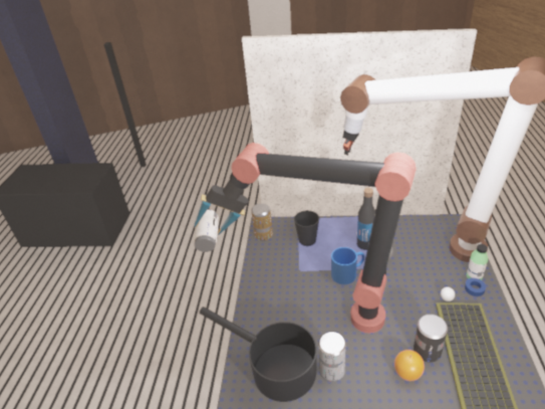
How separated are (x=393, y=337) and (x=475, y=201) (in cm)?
47.5

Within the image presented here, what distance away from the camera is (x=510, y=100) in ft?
3.660

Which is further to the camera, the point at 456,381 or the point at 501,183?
the point at 501,183

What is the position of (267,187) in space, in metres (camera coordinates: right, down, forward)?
(-0.023, -0.077, 2.015)

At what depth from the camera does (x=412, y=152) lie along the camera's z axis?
6.050 ft

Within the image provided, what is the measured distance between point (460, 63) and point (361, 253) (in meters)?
0.812

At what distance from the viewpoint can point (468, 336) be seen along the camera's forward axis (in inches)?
47.16

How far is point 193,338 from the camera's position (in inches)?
83.55

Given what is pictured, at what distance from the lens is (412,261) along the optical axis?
4.770 feet

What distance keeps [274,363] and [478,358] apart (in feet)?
1.746

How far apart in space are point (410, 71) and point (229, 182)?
879 mm

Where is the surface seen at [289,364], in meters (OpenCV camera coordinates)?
(0.045, 0.423, 1.197)

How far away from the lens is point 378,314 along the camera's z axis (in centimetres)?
126.0

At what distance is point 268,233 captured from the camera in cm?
157.8

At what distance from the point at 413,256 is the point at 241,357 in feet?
2.123

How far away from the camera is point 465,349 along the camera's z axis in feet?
3.843

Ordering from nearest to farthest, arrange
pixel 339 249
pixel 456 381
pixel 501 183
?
pixel 456 381 < pixel 501 183 < pixel 339 249

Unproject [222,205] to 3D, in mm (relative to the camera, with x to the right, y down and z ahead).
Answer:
(-138, 2, 1246)

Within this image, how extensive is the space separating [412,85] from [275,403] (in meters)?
0.911

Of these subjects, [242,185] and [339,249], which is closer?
[242,185]

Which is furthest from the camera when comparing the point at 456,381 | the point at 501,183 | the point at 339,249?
the point at 339,249

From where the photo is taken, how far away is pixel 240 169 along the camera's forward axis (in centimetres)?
114.0
